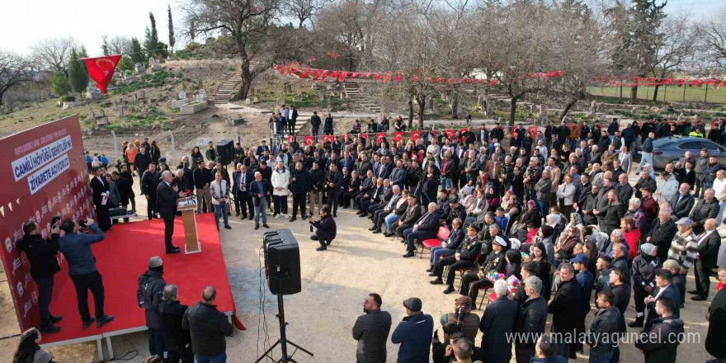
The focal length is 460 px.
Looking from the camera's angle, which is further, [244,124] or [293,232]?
[244,124]

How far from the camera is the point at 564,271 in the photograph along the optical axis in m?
5.35

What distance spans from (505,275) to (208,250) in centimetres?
541

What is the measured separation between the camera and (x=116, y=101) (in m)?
30.7

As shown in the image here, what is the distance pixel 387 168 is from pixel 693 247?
22.7ft

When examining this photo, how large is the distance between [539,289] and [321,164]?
8785 millimetres

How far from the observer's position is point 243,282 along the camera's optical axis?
8.21m

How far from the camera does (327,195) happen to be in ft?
38.5

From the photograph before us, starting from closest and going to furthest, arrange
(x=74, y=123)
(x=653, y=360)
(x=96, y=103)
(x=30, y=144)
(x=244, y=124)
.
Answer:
1. (x=653, y=360)
2. (x=30, y=144)
3. (x=74, y=123)
4. (x=244, y=124)
5. (x=96, y=103)

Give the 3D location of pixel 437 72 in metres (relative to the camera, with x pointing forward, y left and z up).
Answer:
(19.59, -3.15, 4.61)

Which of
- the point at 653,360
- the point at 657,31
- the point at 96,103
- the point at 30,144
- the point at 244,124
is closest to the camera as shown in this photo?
the point at 653,360

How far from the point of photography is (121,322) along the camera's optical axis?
20.5ft

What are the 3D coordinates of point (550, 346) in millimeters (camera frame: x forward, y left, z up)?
(4020, -1626, -1425)

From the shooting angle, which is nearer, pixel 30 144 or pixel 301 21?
pixel 30 144

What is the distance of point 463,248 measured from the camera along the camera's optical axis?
764cm

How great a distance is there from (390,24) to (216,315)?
21.8 m

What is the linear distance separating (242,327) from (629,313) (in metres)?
5.73

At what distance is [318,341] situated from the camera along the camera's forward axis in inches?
254

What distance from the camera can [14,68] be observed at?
5222 cm

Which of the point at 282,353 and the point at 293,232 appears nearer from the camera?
the point at 282,353

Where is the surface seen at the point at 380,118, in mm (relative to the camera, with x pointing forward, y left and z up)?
(21375, -817, 2907)

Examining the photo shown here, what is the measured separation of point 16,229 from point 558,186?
9.81 meters

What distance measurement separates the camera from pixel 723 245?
23.5ft
